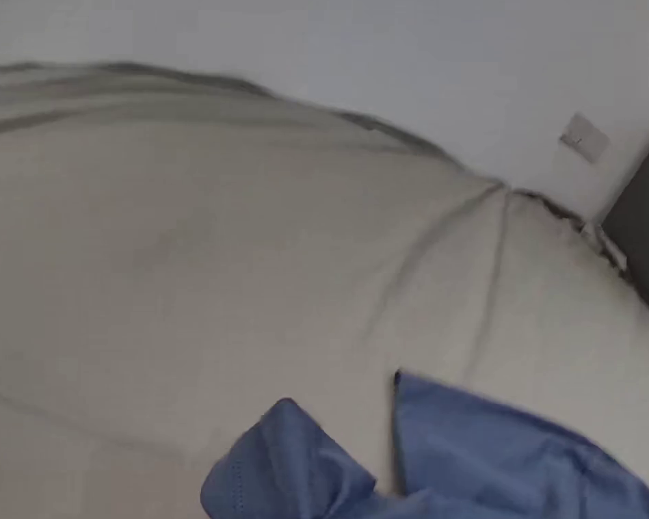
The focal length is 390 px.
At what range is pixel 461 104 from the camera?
3.149ft

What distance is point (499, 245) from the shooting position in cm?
63.7

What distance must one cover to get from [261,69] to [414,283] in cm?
70.9

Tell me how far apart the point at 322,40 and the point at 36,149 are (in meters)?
0.670

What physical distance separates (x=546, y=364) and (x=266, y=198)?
388 mm

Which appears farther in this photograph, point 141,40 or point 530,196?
point 530,196

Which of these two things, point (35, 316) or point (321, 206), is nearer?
point (35, 316)

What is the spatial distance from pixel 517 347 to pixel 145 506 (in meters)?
0.407

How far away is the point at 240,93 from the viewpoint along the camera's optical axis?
0.835 metres

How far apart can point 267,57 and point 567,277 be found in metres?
0.807

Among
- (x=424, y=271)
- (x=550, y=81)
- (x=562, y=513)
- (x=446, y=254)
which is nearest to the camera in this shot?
(x=562, y=513)

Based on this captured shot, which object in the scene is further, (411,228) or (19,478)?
(411,228)

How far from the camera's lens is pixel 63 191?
0.360 metres

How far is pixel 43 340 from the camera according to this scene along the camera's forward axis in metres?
0.219

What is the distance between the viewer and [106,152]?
0.450m

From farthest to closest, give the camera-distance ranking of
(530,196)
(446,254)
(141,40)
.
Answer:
(530,196)
(141,40)
(446,254)

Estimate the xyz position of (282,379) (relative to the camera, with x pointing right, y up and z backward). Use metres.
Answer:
(-0.030, -0.085, -0.264)

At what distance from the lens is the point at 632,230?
0.996m

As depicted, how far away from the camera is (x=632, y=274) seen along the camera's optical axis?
37.75 inches

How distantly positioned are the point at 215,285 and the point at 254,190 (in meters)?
0.189

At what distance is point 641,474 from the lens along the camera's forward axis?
12.44 inches

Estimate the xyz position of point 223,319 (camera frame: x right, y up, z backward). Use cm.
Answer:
(-7.8, -4.5, -29.1)

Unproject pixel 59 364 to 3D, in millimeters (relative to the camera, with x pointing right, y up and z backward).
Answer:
(-175, -59, -211)
